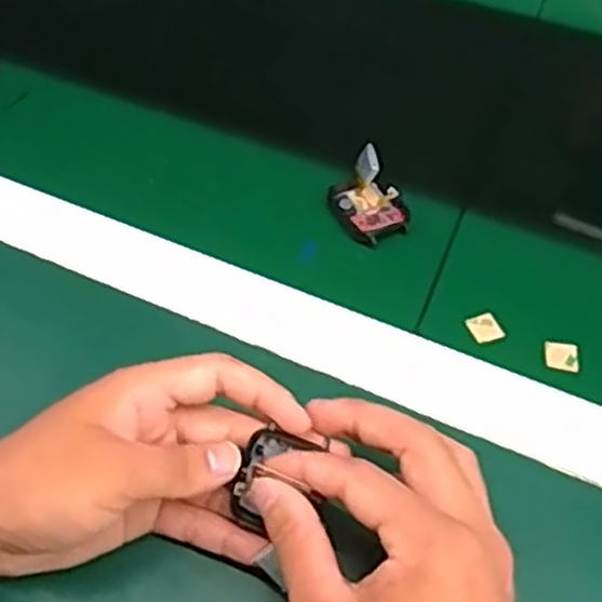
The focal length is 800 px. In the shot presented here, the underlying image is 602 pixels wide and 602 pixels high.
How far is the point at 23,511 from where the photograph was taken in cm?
29.5

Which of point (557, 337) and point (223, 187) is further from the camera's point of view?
point (223, 187)

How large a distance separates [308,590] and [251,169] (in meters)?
0.282

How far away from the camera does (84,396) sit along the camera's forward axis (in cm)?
32.3

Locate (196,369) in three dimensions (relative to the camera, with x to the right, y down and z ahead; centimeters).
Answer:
(-4.4, 2.8, 33.4)

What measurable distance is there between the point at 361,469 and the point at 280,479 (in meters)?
0.037

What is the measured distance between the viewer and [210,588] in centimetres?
35.7

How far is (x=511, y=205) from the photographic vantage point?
1086mm

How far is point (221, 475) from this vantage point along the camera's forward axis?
1.081ft

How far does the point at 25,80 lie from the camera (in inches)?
20.29

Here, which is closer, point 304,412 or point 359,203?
point 304,412

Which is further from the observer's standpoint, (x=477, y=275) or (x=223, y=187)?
(x=223, y=187)

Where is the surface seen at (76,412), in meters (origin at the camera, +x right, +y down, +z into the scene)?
(-0.090, 0.044, 0.316)

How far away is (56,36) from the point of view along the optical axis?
1310mm

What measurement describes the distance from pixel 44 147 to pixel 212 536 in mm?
313

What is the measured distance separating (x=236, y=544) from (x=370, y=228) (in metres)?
0.197

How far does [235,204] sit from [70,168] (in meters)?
0.125

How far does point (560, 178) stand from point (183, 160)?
0.681 meters

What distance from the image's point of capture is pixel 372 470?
0.997 ft

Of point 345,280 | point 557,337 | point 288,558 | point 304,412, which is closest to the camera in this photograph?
point 288,558

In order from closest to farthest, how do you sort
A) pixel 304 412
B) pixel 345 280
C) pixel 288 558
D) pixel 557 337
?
pixel 288 558 < pixel 304 412 < pixel 557 337 < pixel 345 280

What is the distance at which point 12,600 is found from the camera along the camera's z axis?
343 millimetres

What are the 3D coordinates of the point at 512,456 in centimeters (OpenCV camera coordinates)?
(9.8, 7.2, 40.0)
